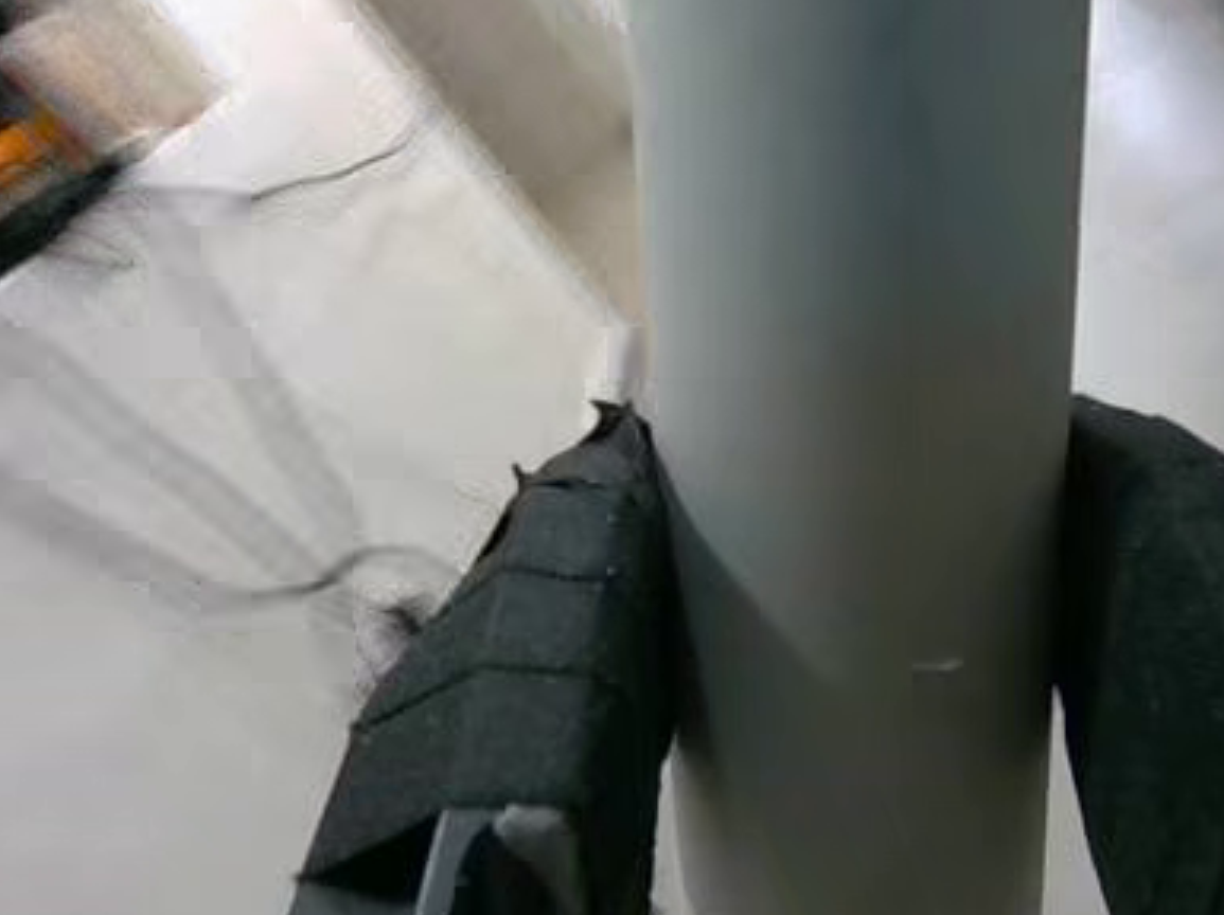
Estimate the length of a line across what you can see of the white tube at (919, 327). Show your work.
Real size ~ 2.7 cm
Edge pixels: (650, 327), (1069, 327)
Apparent size = 1069 - 650 = 419 px
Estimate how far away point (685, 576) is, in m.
0.087
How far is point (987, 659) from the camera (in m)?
0.085
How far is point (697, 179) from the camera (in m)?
0.077
